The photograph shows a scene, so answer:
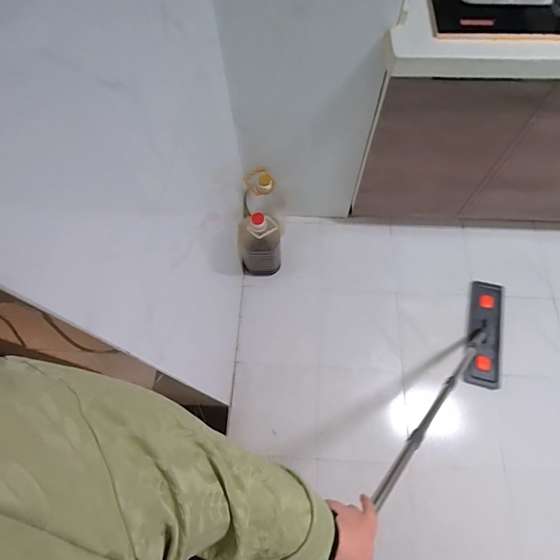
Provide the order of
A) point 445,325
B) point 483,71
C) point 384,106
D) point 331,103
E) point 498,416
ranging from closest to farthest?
point 483,71, point 384,106, point 331,103, point 498,416, point 445,325

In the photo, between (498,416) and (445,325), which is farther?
(445,325)

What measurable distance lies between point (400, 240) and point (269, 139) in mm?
748

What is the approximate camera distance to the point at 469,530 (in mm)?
1108

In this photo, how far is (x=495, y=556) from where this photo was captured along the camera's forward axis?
1070 mm

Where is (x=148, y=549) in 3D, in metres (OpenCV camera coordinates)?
(-0.071, 0.145, 0.196)

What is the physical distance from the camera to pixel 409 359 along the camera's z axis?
1.40 m

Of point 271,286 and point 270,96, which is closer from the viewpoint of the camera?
point 270,96

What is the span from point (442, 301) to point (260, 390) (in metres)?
0.81

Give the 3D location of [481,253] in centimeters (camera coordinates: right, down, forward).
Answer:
(82.6, -10.9, 149.0)

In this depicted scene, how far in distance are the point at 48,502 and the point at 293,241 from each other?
1.49 meters

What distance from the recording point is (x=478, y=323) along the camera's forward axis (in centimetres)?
137.2

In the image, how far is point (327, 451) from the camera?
1236mm

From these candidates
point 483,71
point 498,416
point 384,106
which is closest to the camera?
point 483,71

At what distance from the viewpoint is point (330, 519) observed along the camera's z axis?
16.25 inches

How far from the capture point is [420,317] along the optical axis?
1477 mm

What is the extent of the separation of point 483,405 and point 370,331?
0.47 m

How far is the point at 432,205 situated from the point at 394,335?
535mm

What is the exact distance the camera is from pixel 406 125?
1.09 meters

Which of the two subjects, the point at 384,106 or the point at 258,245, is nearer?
the point at 384,106

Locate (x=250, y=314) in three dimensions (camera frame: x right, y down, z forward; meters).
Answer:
(-0.118, 0.136, 1.447)

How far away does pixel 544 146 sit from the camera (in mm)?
1105

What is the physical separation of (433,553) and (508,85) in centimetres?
132.5
